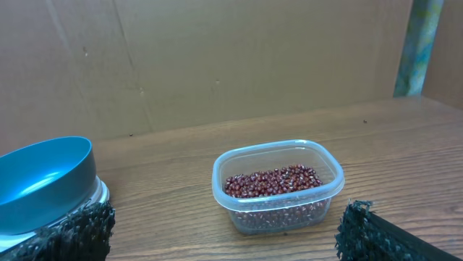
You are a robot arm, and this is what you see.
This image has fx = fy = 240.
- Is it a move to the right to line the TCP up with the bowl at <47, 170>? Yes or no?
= no
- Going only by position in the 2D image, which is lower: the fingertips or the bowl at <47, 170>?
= the fingertips
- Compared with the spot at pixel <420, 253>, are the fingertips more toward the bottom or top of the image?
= top
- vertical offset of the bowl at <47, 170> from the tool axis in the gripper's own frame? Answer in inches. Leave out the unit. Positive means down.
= 6.2
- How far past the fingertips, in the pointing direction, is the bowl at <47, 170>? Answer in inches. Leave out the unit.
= 10.2
